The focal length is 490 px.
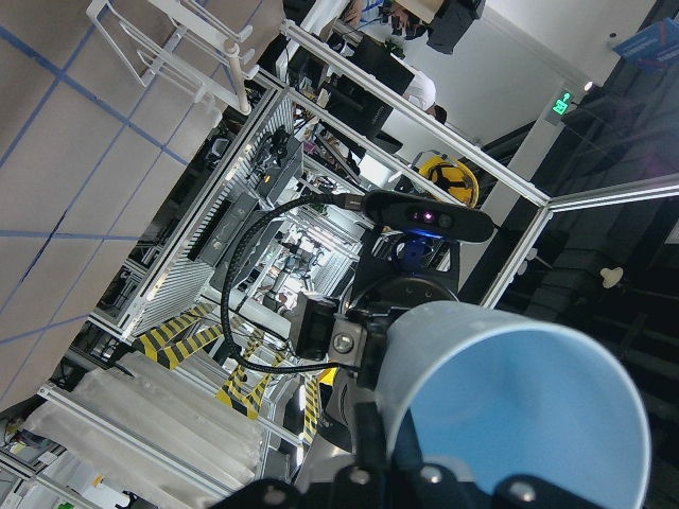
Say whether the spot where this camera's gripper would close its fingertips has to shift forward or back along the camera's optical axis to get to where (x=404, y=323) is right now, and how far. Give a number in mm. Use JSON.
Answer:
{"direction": "forward", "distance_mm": 29}

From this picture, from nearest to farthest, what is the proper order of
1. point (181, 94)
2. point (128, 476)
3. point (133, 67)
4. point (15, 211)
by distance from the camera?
point (15, 211), point (133, 67), point (181, 94), point (128, 476)

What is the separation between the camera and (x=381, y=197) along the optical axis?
1.043 feet

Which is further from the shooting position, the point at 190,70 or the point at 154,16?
the point at 190,70

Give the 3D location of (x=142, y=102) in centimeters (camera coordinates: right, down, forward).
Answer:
(-35.7, -27.6, 88.0)

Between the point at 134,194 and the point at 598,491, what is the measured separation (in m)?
1.121

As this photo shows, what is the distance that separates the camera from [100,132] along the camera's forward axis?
81.1 centimetres

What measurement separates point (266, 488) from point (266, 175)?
225.7cm

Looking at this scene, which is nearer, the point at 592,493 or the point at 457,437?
the point at 592,493

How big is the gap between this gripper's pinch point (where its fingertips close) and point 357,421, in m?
0.021

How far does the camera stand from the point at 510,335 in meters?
0.194

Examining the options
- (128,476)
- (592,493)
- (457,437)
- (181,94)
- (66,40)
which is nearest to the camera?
(592,493)

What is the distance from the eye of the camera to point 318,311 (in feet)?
0.718

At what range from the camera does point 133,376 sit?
2.763 meters

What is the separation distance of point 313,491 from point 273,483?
0.013 metres

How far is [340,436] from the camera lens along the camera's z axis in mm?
560

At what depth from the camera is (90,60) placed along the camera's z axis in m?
0.670

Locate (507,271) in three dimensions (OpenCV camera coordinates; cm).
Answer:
(46.0, 4.3, 137.0)

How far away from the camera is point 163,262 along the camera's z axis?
180.1cm

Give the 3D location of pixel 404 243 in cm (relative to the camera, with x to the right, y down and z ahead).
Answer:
(4.1, -0.9, 32.3)

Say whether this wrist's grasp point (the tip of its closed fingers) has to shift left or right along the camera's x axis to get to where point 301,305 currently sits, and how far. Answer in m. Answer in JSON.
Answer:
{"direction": "left", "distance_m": 0.032}

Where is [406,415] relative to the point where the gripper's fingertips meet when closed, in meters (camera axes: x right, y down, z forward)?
(0.007, -0.010, -0.014)

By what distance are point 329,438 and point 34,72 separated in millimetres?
558

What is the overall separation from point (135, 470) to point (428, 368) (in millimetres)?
2332

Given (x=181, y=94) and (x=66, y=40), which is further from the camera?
(x=181, y=94)

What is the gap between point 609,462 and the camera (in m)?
0.156

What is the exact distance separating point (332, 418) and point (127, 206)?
78.0cm
